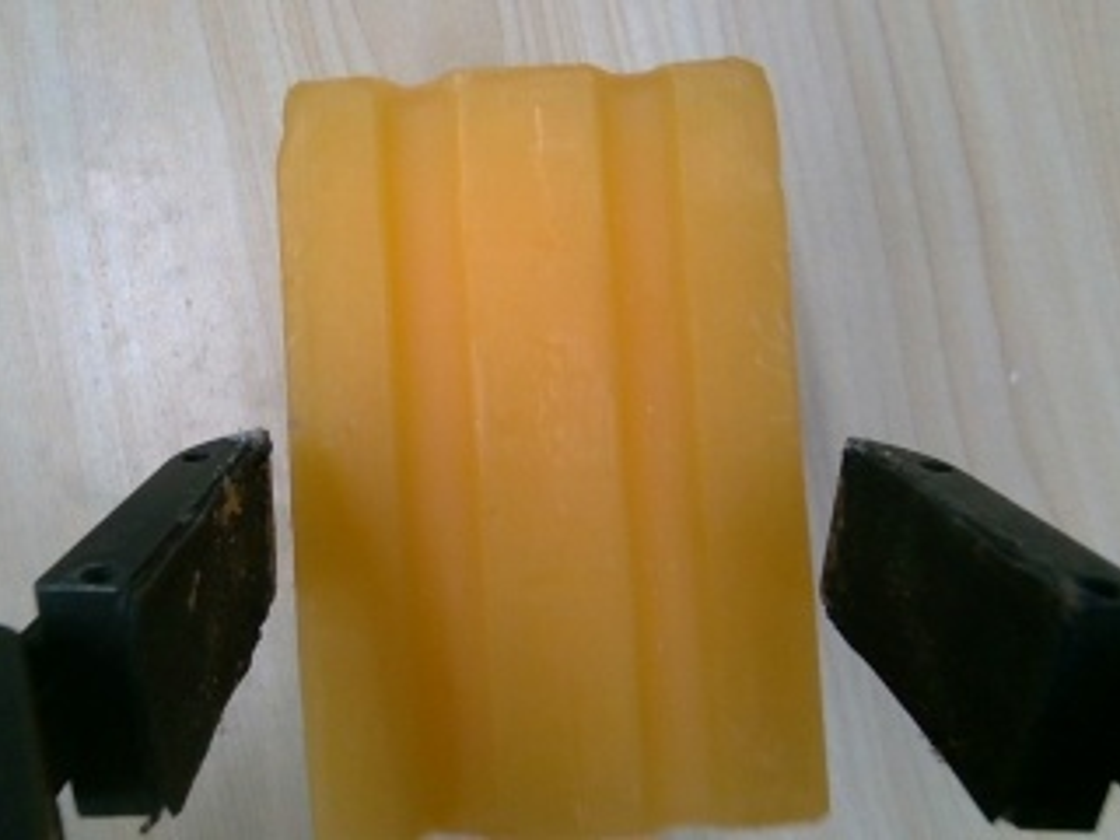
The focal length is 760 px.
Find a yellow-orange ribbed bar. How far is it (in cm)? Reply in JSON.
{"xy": [547, 435], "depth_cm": 10.4}
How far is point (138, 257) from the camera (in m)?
0.19
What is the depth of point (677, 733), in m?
0.10
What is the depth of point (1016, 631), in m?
0.07
